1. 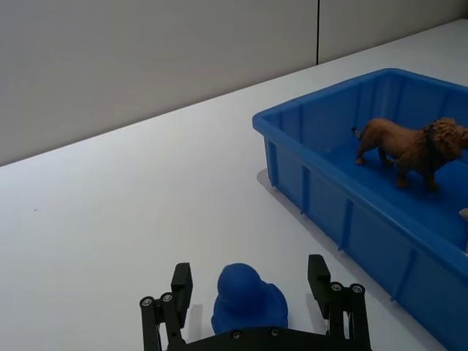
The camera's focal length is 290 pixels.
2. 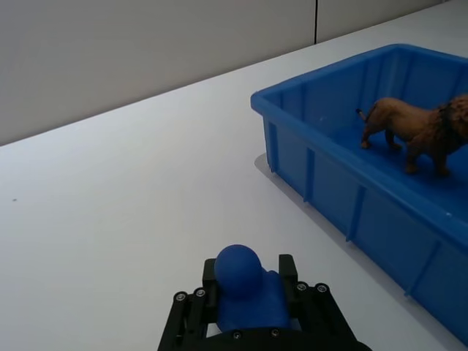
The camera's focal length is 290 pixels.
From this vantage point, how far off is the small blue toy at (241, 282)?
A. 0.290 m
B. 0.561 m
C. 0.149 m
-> C
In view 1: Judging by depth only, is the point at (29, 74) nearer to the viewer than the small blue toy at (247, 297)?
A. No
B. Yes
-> A
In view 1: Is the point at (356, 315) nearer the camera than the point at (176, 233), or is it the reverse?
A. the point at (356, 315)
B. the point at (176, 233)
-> A
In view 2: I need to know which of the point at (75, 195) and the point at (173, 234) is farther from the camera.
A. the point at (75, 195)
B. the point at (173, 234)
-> A
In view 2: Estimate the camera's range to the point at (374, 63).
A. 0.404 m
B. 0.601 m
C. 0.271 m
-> C
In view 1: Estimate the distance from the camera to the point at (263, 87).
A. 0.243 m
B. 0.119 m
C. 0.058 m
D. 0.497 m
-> D
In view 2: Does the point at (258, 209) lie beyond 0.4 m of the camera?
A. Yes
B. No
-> B
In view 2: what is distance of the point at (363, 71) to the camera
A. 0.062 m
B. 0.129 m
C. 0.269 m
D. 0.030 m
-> C
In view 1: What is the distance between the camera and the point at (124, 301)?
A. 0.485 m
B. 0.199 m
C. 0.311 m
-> B
